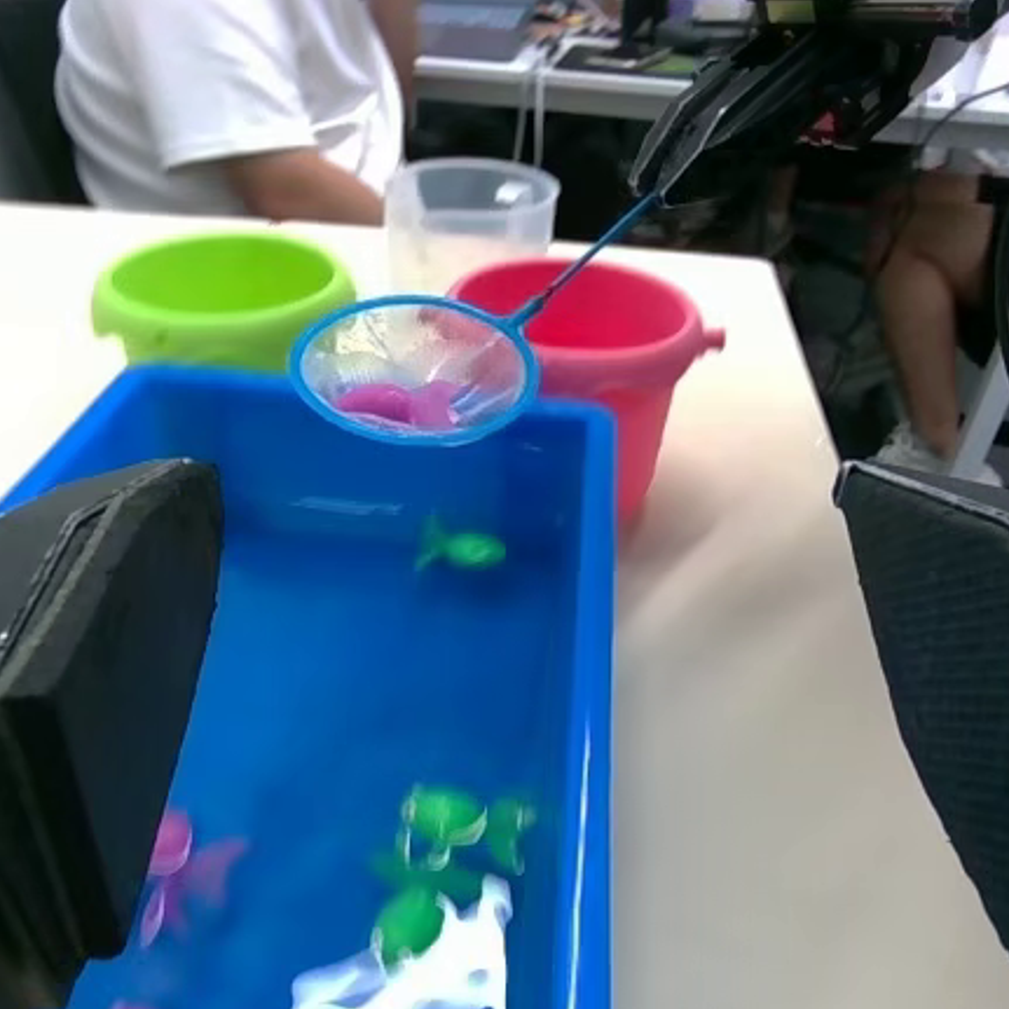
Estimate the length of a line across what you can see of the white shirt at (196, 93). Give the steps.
True size ≈ 34.2 cm
Opposite edges: (57, 93), (399, 93)
Size in the image = 399 - 57 = 342 px
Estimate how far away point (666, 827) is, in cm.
27.4
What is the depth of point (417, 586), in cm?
34.2
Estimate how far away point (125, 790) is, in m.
0.068
